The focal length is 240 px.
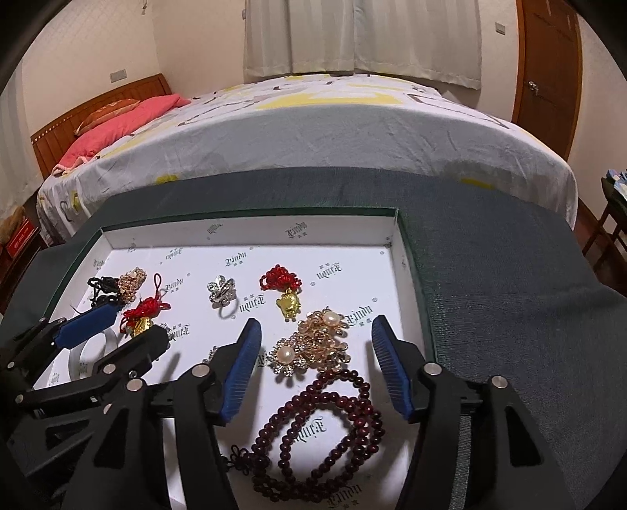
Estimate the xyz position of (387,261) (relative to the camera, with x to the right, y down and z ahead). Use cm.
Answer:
(5.2, -0.2, 17.5)

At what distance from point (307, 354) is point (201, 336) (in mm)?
77

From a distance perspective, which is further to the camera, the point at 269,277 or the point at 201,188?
the point at 201,188

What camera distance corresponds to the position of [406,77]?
3.729 ft

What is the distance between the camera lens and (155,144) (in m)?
0.378

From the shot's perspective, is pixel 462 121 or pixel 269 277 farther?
pixel 462 121

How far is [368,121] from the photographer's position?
0.973 feet

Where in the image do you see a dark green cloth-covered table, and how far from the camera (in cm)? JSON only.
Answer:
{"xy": [509, 298], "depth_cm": 14.3}

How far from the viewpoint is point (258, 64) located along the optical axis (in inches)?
48.46

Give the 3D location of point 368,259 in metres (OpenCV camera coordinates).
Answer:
(0.038, -0.003, 0.177)

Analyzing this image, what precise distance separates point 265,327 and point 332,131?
0.963ft

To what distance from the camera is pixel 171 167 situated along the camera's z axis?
0.391 metres

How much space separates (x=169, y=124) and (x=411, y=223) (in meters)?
0.721

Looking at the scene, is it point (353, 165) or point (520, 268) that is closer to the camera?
point (520, 268)

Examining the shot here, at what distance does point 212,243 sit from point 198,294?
0.054 metres

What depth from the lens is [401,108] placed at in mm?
280

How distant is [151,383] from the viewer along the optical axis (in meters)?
0.117

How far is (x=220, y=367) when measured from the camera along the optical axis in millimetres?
79

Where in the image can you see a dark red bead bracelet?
(317, 423)
